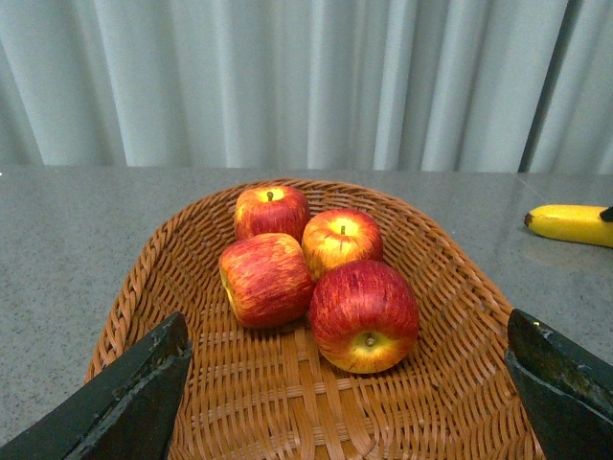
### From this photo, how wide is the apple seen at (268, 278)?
5.9 centimetres

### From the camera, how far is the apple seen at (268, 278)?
Somewhere near 25.7 centimetres.

